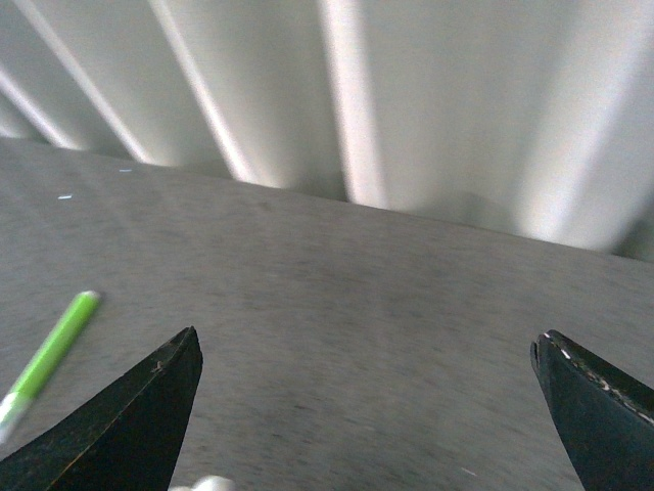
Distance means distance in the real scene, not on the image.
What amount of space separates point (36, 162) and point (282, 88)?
408 mm

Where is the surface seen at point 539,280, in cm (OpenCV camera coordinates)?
(16.7, 2.4, 32.0)

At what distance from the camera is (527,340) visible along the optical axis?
294 mm

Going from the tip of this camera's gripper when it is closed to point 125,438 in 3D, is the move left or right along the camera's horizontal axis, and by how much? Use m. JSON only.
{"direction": "left", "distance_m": 0.043}

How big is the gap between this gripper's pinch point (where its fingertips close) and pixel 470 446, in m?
0.207

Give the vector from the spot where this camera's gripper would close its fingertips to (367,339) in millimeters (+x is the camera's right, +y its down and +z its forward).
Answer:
(23, 47, 218)

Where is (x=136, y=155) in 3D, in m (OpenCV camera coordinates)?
(-0.235, -0.116, 0.498)

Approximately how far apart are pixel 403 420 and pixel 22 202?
0.524m

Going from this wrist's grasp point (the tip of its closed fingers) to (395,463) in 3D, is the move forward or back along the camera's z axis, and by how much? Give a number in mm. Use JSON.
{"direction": "forward", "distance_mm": 161}

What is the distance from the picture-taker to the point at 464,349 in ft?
0.980

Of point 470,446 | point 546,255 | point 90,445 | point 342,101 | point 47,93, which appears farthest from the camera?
point 47,93

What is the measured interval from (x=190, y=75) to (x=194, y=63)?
12 millimetres

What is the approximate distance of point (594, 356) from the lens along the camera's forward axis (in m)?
0.085

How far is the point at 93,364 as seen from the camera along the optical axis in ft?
1.137

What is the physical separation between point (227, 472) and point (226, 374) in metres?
0.070

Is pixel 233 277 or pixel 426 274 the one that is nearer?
pixel 426 274

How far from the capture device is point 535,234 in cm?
35.4

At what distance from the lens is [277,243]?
394 millimetres

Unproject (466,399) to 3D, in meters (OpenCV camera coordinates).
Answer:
(0.095, 0.102, 0.277)

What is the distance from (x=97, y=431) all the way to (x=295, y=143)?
383 mm

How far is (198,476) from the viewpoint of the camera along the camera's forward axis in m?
0.280

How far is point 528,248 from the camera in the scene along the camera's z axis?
1.112 ft

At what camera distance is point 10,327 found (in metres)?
0.388

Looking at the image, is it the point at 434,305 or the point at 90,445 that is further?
the point at 434,305

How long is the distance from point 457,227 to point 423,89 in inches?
4.99

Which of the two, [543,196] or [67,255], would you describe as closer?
[543,196]

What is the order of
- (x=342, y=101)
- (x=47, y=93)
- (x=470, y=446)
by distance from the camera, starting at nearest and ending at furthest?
(x=470, y=446) < (x=342, y=101) < (x=47, y=93)
